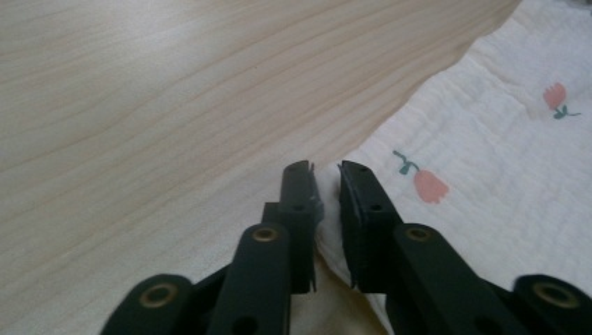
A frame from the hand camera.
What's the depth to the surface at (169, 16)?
5.9 inches
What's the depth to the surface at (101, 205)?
4.0 inches
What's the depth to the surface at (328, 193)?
4.0 inches
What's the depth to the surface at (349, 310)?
4.0 inches
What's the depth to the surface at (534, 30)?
7.7 inches
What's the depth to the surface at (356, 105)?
5.6 inches
